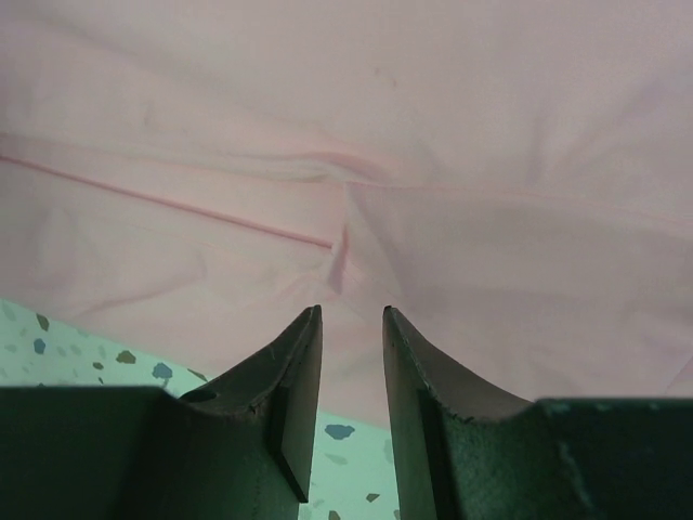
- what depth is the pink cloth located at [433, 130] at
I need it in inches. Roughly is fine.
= 8
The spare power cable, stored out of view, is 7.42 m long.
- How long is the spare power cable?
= The spare power cable is 7.42 m long.
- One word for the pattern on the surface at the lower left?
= Speckled
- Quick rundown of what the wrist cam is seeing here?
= A pale pink piece of fabric with a few folds and creases fills most of the view, lying on a light speckled surface. Two dark gripper fingers come in from the bottom edge, with a gap between them.
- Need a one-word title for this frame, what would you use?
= Fabric
